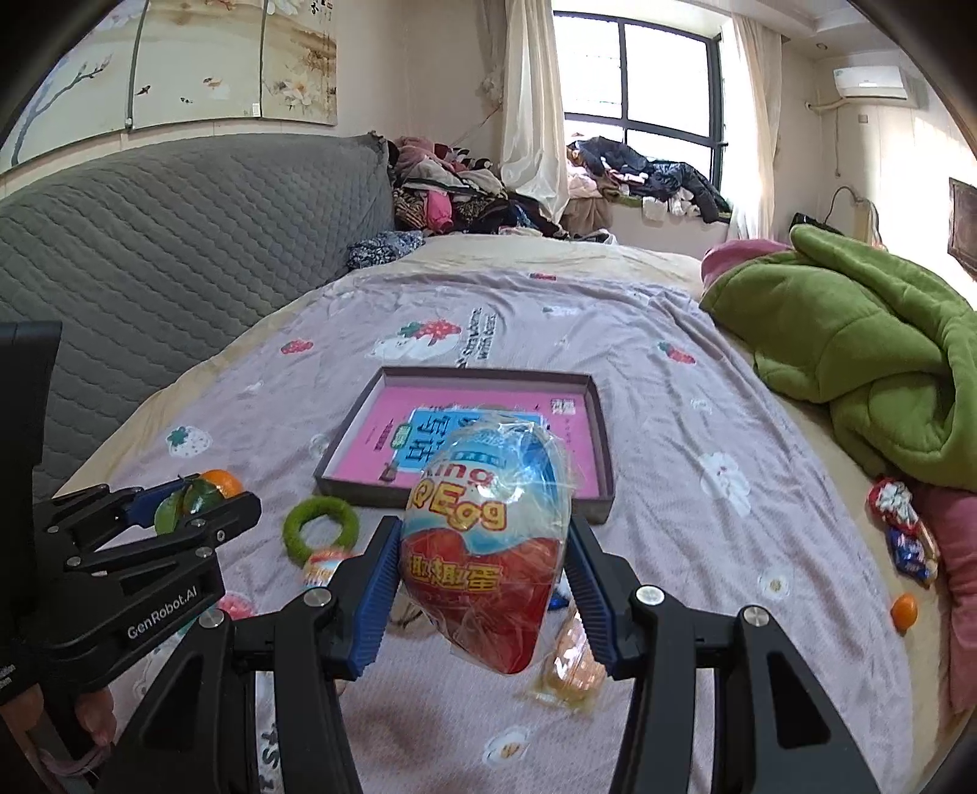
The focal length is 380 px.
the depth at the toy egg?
0.090 metres
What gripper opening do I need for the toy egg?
0.044 metres
